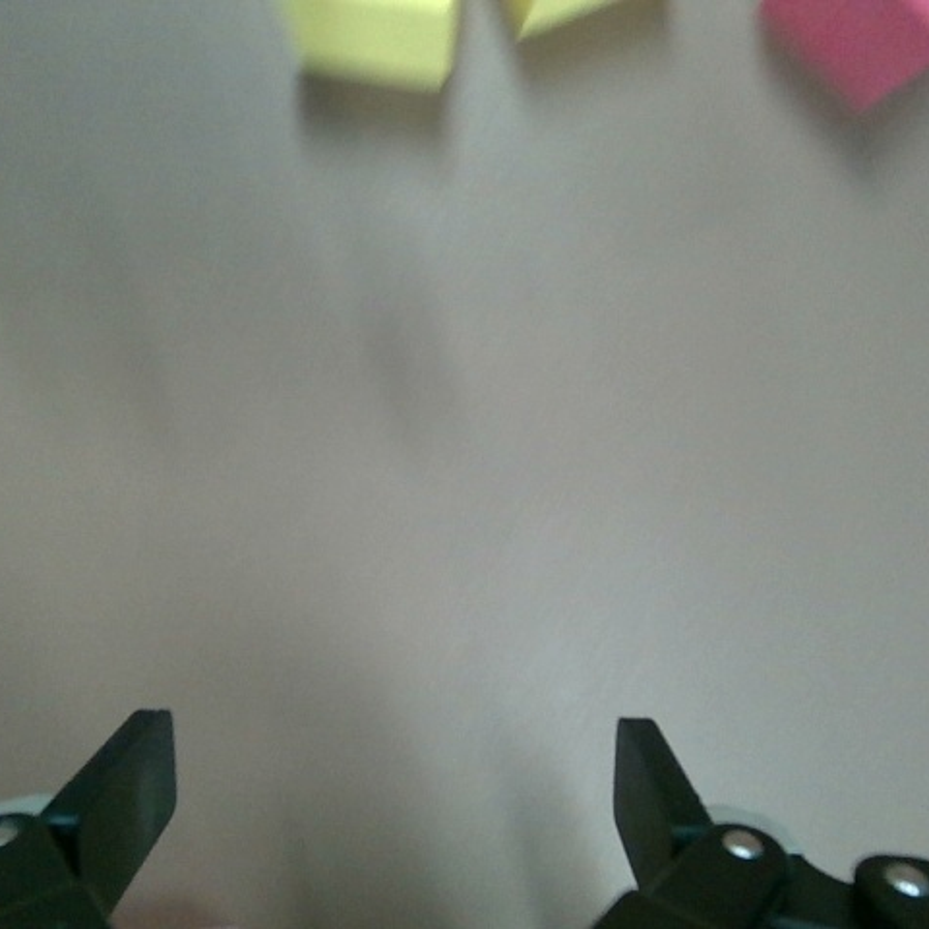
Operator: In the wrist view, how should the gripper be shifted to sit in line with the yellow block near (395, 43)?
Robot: 0.7 cm to the left / 20.5 cm up
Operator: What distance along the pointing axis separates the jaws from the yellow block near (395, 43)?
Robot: 11.9 cm
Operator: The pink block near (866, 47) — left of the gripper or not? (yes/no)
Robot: no
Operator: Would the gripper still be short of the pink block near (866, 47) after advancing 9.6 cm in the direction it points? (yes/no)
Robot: yes
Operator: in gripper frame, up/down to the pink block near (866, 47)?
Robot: 20.7 cm up
